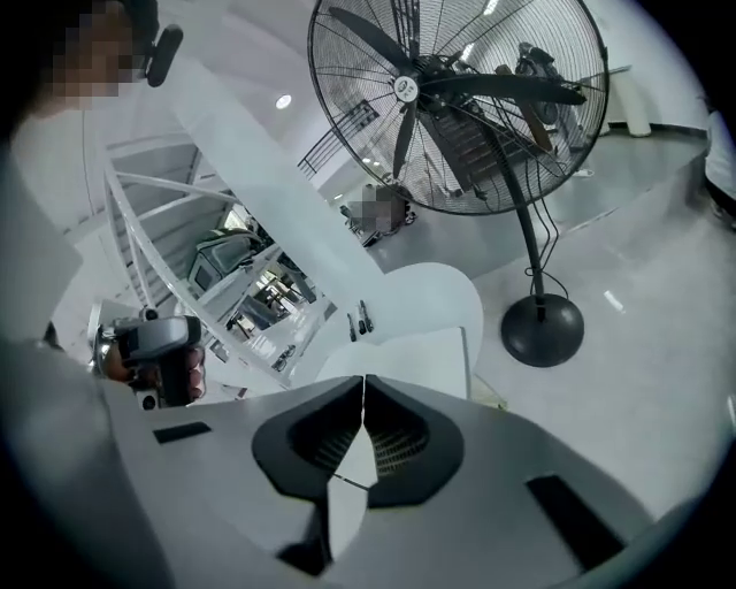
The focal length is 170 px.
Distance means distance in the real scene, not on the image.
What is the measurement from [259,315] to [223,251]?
1.90 metres

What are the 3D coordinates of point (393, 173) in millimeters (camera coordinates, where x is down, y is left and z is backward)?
(-424, -97, -552)

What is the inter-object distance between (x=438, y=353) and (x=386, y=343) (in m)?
0.10

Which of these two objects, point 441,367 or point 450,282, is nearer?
point 441,367

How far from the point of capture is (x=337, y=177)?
487.0 centimetres

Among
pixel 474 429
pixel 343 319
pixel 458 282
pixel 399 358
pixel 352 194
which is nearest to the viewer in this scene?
pixel 474 429

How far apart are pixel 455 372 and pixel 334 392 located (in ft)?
0.55

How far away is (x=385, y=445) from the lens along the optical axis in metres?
0.08

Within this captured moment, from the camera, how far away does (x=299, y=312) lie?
3.783ft

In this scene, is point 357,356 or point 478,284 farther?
point 478,284

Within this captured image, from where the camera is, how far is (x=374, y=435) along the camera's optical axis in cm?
9.1

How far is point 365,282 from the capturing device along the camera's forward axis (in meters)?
0.81

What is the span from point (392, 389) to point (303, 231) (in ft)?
2.36

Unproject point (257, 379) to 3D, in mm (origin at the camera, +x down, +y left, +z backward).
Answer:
(449, 556, -730)

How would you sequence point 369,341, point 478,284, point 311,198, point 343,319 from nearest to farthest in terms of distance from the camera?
point 369,341
point 343,319
point 311,198
point 478,284

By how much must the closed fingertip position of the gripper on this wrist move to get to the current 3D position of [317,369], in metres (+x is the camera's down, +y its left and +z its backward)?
(0.142, 0.113, -0.285)

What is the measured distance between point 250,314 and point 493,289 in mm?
2690

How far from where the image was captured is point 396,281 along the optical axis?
18.81 inches

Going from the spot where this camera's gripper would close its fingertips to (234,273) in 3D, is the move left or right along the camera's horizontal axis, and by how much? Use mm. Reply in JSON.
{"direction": "left", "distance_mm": 504}

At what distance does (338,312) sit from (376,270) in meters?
0.41

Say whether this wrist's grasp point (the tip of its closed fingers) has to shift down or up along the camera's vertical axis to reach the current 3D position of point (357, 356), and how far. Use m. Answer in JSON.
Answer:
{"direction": "down", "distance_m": 0.069}

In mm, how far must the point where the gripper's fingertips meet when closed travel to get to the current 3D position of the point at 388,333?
236

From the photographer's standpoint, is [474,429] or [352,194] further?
[352,194]

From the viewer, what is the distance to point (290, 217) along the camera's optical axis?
64.9 cm

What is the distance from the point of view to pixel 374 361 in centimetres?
27.4

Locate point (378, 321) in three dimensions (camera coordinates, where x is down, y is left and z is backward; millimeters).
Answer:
(70, -26, -384)

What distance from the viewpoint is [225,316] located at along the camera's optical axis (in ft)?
4.10
